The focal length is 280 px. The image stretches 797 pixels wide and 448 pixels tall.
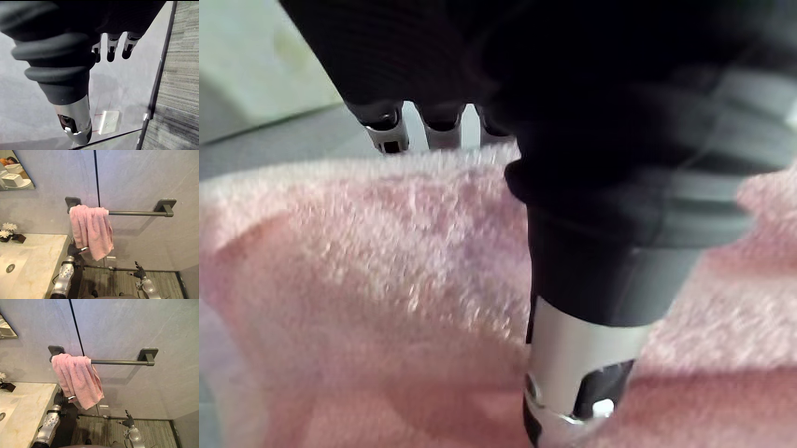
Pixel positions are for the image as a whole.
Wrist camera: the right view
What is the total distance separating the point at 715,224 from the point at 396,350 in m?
0.119

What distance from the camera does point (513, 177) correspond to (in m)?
0.068

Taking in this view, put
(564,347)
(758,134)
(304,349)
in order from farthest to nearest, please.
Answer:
(304,349) > (564,347) > (758,134)

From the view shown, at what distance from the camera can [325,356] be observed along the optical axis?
126 millimetres

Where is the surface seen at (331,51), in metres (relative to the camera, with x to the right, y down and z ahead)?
(-0.045, -0.047, 0.074)

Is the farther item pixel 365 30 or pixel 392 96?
pixel 392 96

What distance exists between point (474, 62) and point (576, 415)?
9.3 centimetres

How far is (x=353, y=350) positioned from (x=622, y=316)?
0.376ft

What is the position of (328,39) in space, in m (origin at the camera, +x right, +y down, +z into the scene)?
(-0.043, -0.047, 0.069)

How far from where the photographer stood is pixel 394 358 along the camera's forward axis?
0.119 metres

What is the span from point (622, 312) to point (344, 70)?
0.323ft

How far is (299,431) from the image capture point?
12.3 centimetres

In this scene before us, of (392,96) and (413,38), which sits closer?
(413,38)

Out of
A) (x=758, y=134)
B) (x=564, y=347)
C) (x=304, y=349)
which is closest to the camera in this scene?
(x=758, y=134)

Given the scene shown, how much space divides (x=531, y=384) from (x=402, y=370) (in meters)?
0.062

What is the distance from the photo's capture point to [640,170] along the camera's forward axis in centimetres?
5.2

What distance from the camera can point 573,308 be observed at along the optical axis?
6.7cm

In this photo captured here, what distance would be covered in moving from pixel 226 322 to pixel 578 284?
0.172 m

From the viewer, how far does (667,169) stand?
52 mm

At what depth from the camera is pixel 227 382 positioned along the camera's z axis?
0.133 metres

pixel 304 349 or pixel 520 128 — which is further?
pixel 304 349

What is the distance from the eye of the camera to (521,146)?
0.218ft

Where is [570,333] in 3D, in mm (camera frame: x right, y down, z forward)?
(16, 25, 69)
